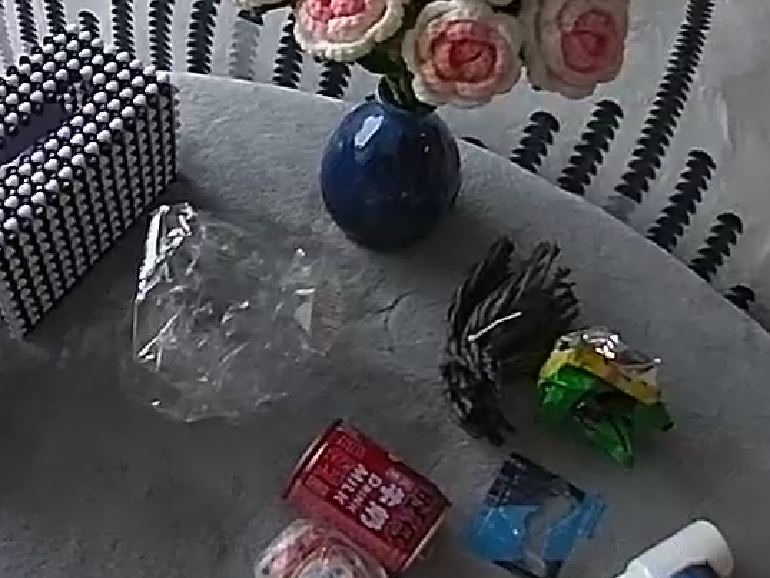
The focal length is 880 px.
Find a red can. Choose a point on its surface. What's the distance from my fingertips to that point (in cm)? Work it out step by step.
Where the fingertips would meet: pixel (297, 563), depth ≈ 13.1 cm
Red can: pixel (369, 491), depth ≈ 51.3 cm
Forward = object depth - fingertip depth = 51.3 - 13.1 = 38.2 cm
Right of the fingertips ≈ 4.2 cm
Down from the fingertips ≈ 5.8 cm
Total distance = sqrt(forward^2 + right^2 + down^2) = sqrt(38.2^2 + 4.2^2 + 5.8^2) = 38.9 cm
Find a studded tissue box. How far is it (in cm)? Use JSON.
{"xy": [52, 166], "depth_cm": 55.3}
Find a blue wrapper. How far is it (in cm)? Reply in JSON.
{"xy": [531, 520], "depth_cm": 57.0}
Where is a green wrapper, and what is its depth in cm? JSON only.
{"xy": [598, 391], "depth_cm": 56.0}
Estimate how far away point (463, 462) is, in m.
0.586
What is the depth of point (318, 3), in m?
0.402
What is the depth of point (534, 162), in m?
0.750
